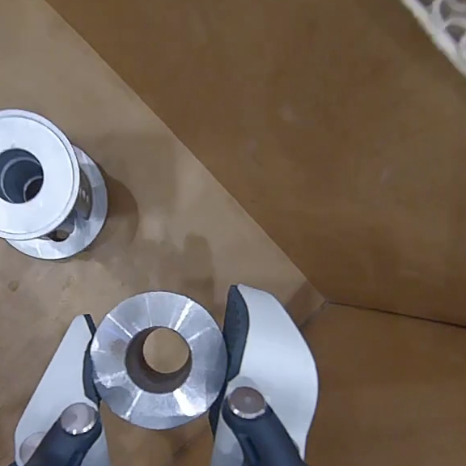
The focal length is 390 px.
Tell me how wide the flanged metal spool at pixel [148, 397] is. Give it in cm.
3.5 cm.
